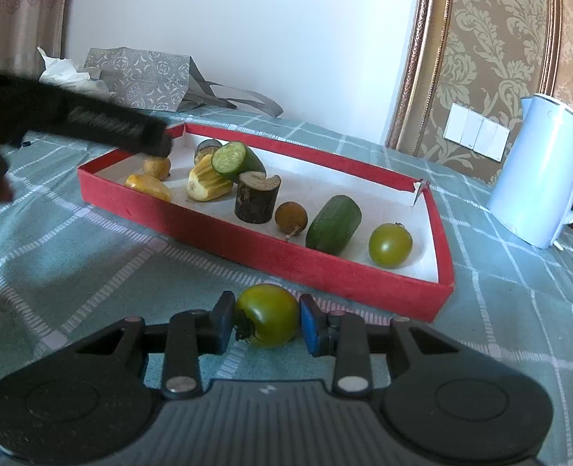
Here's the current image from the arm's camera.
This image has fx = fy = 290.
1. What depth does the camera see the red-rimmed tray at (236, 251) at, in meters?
about 0.194 meters
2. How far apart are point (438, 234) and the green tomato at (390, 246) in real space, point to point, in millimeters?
about 58 millimeters
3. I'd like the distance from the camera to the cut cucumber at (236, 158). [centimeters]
about 23.9 centimeters
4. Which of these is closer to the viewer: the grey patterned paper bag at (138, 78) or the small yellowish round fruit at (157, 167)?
the small yellowish round fruit
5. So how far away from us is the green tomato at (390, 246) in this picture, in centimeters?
about 21.2 centimeters
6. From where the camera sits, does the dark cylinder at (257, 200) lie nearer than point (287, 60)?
yep
